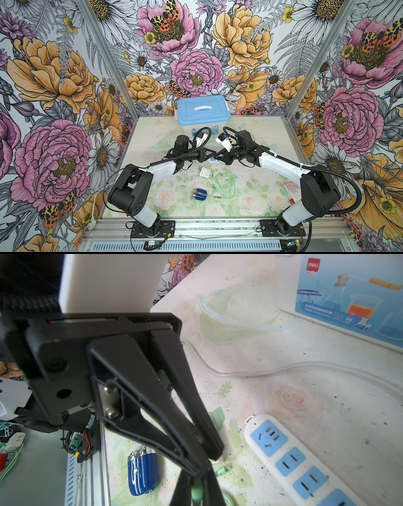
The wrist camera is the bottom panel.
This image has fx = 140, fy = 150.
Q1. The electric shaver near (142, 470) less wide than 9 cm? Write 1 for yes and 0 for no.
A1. 1

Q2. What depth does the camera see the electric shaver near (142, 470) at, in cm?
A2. 24.6 cm

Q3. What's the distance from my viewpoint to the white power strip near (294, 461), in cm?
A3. 17.1 cm

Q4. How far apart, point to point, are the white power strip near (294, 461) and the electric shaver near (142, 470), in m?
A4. 0.232 m

